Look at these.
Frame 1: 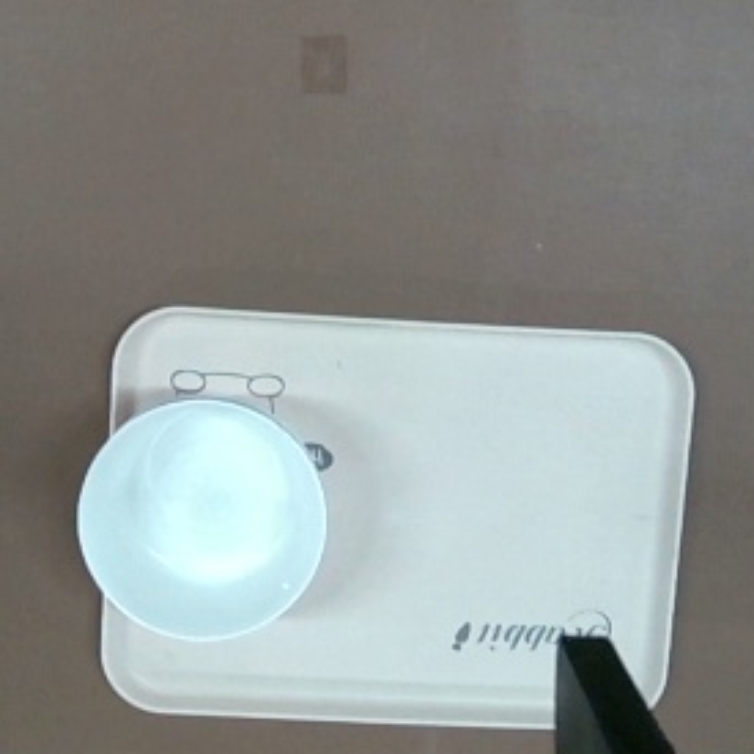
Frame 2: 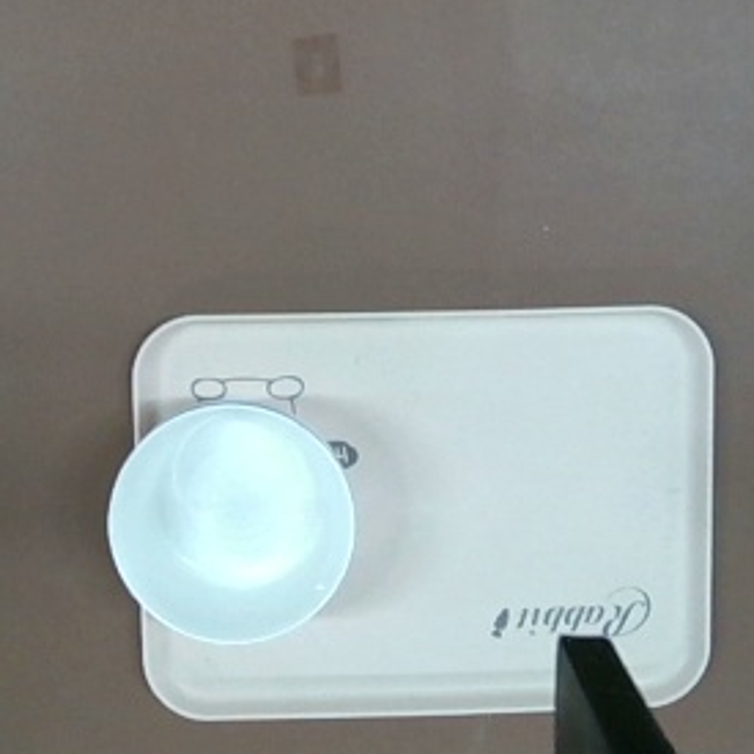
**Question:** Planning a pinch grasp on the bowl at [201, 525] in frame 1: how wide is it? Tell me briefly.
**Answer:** About 11.9 centimeters across.

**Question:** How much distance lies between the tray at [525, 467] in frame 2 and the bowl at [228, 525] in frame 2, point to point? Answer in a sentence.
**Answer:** It's about 16.1 centimeters.

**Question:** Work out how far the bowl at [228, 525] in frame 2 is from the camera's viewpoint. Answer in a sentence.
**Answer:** The depth is 55.6 centimeters.

